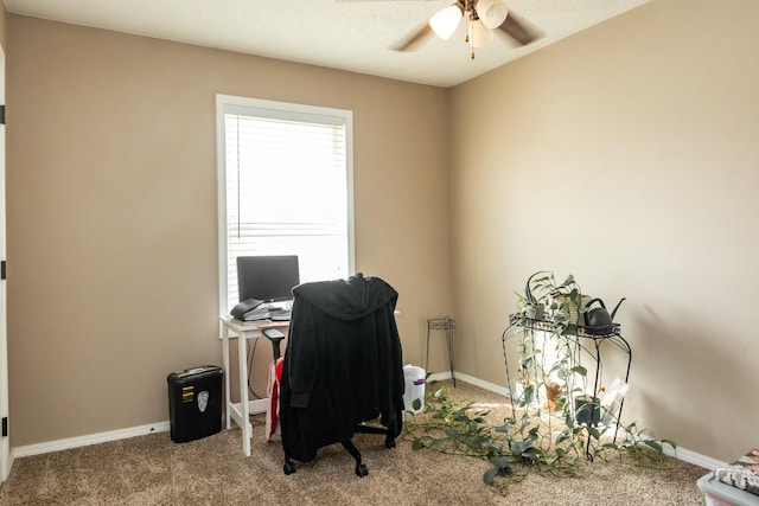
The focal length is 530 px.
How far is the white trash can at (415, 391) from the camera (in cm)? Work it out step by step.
Edge pixels: (414, 365), (414, 413)
Real size ≈ 32.5 cm
Apparent size = 413 - 365 = 48 px
Depth = focal length * real size / apparent size = 530 * 32.5 / 48 = 358.9 cm
